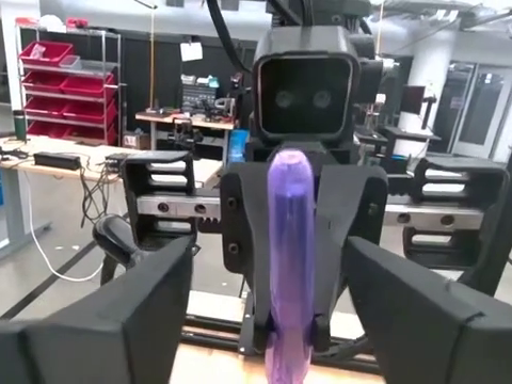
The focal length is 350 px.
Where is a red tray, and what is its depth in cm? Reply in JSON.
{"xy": [58, 49], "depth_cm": 437.4}
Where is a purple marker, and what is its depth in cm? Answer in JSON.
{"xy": [290, 355], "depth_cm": 10.2}
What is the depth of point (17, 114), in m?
2.504
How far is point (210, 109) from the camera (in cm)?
434.3
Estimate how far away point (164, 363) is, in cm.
8.0
